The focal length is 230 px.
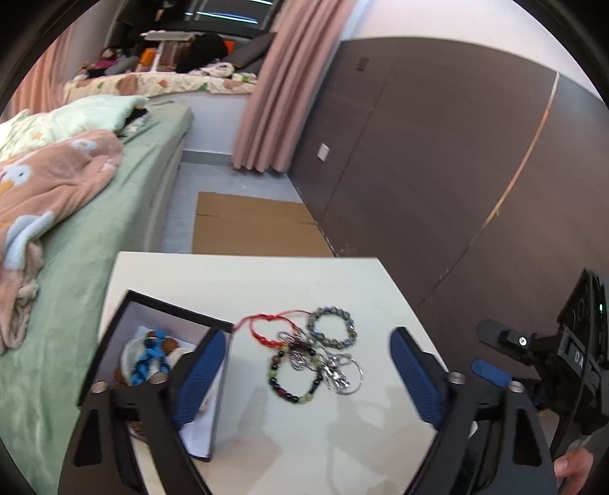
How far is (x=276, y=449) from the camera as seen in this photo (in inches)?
6.38

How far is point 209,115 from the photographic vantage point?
1244 mm

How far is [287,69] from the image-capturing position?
1.078 meters

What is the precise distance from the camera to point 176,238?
90.0 centimetres

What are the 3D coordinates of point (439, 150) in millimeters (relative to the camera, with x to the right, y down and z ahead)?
(450, -388, 635)

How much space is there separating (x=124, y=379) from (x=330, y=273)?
1.018ft

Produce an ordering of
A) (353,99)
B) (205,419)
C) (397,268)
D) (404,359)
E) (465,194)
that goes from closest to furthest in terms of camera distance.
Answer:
(404,359) → (205,419) → (465,194) → (397,268) → (353,99)

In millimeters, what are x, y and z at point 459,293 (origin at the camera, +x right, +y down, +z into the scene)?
(459, 85, 590)

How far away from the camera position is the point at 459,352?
567 millimetres

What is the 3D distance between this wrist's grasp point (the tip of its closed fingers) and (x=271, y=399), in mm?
123

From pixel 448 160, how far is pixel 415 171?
0.147 meters

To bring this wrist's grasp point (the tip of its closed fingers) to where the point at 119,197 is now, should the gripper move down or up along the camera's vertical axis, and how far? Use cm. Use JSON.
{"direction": "up", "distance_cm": 16.3}

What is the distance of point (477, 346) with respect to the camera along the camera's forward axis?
1.697ft

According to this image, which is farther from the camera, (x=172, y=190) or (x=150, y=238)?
(x=172, y=190)

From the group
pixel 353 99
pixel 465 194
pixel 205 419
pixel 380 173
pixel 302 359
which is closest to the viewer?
pixel 205 419

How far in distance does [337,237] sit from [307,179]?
20.91 inches

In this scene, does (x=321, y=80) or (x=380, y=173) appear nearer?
(x=380, y=173)

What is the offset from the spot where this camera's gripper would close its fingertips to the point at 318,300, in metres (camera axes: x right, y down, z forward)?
(0.016, 0.014, 0.187)

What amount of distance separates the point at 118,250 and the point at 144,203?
209 millimetres

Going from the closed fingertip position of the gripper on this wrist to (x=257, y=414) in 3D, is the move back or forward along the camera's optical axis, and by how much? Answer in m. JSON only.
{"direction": "forward", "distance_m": 0.053}

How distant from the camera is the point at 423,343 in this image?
1.043ft

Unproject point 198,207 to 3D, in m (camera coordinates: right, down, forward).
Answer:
(-0.562, -0.300, 1.104)

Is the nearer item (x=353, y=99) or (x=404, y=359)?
(x=404, y=359)

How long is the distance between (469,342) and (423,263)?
0.306 m

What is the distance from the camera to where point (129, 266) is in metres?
0.237

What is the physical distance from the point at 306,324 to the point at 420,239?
614mm

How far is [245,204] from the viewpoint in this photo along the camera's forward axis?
1266 millimetres
